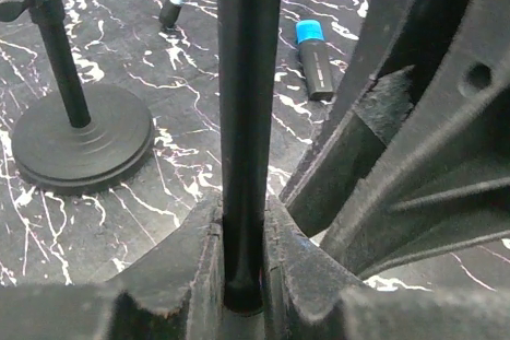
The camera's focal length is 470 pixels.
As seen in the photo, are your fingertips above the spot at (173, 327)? Yes.
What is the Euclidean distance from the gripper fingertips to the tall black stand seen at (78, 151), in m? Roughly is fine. 0.25 m from the fingertips.
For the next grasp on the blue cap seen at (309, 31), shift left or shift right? My answer: right.
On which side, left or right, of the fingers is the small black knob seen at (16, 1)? Left for the small black knob seen at (16, 1).
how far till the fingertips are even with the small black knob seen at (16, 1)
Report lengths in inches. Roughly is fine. 6 in from the fingertips.
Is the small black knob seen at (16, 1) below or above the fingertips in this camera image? The small black knob seen at (16, 1) appears above the fingertips in the camera image.
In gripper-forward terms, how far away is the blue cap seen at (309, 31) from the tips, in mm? Approx. 314 mm.
